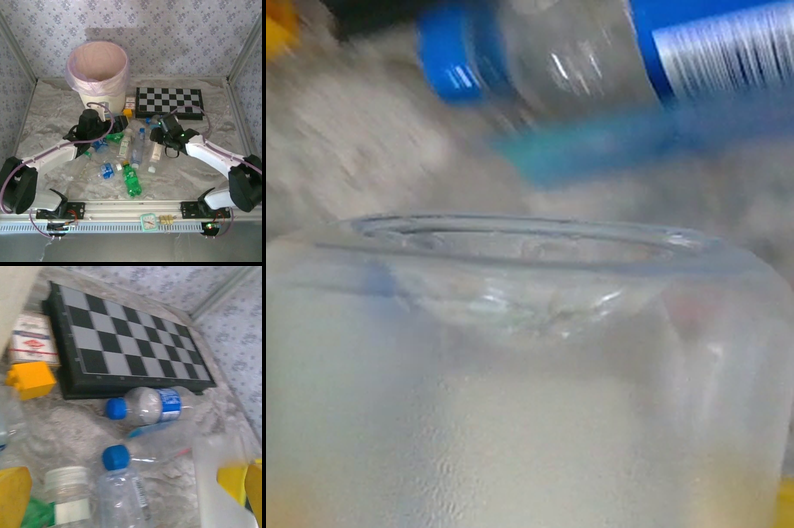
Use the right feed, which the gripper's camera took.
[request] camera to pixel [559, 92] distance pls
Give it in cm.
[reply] 18.1
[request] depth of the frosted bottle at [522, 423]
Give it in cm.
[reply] 5.7
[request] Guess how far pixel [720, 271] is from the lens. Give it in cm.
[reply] 6.1
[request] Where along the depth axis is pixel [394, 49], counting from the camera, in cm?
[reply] 24.7
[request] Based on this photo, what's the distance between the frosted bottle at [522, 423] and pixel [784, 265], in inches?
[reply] 6.1
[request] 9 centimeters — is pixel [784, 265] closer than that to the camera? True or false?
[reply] false
